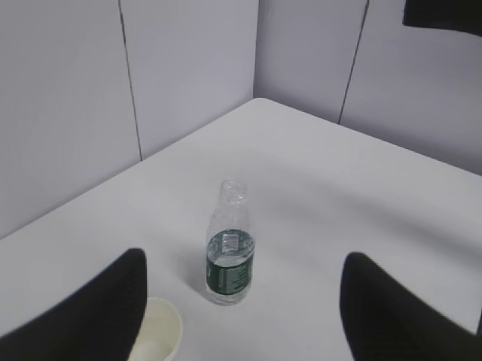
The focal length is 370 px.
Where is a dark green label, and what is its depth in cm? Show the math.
Position in the image: (224, 280)
Edges: (206, 277), (252, 274)
Apparent size = sqrt((252 - 206)^2 + (277 - 274)^2) = 46 px
True size ≈ 5.7 cm
Distance = focal length * true size / apparent size = 370 * 5.7 / 46 = 45.8 cm
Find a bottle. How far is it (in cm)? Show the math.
Position in the image: (230, 248)
Edges: (207, 242), (254, 243)
Apparent size = sqrt((254 - 207)^2 + (243 - 242)^2) = 47 px
True size ≈ 5.6 cm
Distance = focal length * true size / apparent size = 370 * 5.6 / 47 = 44.1 cm
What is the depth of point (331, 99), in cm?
89.5
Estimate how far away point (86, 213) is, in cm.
59.8
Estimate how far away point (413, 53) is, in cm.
74.0
